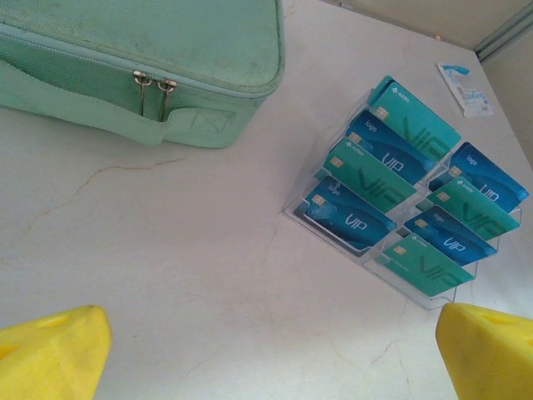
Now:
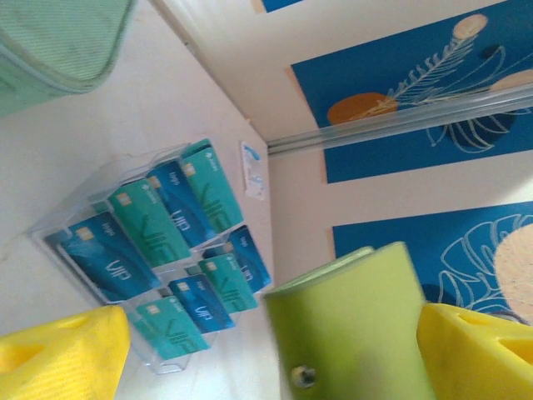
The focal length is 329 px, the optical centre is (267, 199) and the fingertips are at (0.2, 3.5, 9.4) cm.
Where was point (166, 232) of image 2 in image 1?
[384, 177]
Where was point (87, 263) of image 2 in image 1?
[330, 223]
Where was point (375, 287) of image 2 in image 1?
out of view
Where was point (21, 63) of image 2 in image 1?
[230, 93]
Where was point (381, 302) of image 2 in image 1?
out of view
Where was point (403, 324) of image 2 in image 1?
out of view
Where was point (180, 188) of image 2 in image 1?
[380, 133]
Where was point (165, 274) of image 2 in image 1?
[399, 216]
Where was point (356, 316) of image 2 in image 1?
out of view
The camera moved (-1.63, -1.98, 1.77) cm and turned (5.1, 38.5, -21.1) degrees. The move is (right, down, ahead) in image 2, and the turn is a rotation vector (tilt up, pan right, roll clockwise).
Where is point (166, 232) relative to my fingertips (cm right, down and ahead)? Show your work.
Match in image 1: (384, 177)
Lens distortion: small
Corrected for the turn = (384, 177) rotated by (-5.1, -38.5, 21.1) degrees = (154, 208)
Shift in y = 208 - 232 = -24 px
Pixels from centre = 208 - 199 = 9 px
Depth = (focal length × move down - pixels from centre × move ahead) / shift = (329 × (-1.98) - 9 × 1.77) / (-24) = (-651.42 - 15.93) / (-24) = -667.35 / (-24) = 27.8 cm
Right of the camera = (x - centre x) × depth / focal length = (166 - 267) × 27.8 / 329 = -8.5 cm
Down from the camera = (y - centre y) × depth / focal length = (232 - 199) × 27.8 / 329 = 2.8 cm
Offset = (right, down, depth) - fingertips = (-8.5, 2.8, 27.8) - (0.2, 3.5, 9.4) = (-8.7, -0.7, 18.4) cm
Between the fingers? no
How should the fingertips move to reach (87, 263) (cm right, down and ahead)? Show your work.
Match in image 1: (330, 223)
Lens distortion: small
Corrected for the turn = (330, 223) rotated by (-5.1, -38.5, 21.1) degrees = (77, 236)
Shift in y = 236 - 263 = -27 px
Pixels from centre = 236 - 199 = 37 px
Depth = (focal length × move down - pixels from centre × move ahead) / shift = (329 × (-1.98) - 37 × 1.77) / (-27) = (-651.42 - 65.49) / (-27) = -716.91 / (-27) = 26.6 cm
Right of the camera = (x - centre x) × depth / focal length = (87 - 267) × 26.6 / 329 = -14.6 cm
Down from the camera = (y - centre y) × depth / focal length = (263 - 199) × 26.6 / 329 = 5.2 cm
Offset = (right, down, depth) - fingertips = (-14.6, 5.2, 26.6) - (0.2, 3.5, 9.4) = (-14.8, 1.7, 17.2) cm
Between the fingers? no
